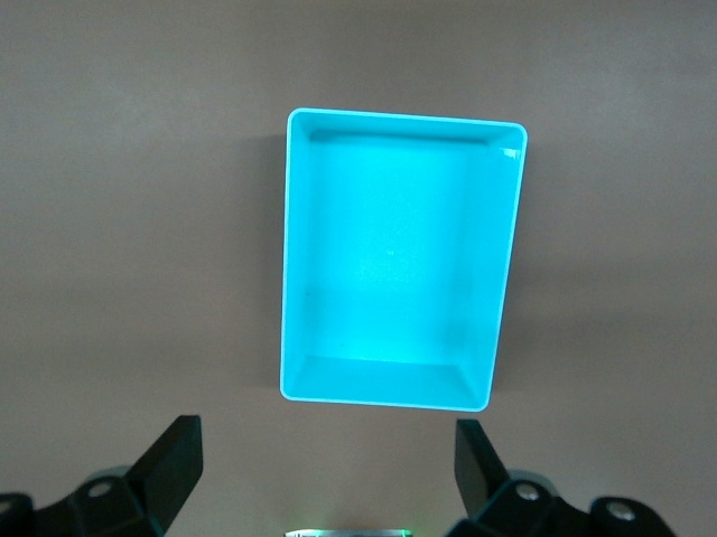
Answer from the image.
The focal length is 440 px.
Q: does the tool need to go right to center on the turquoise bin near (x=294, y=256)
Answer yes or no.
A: No.
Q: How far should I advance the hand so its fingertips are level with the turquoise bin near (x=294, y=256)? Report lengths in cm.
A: Around 32.6 centimetres.
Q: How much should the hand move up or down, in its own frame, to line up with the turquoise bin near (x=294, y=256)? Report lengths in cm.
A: Up 3.7 centimetres.
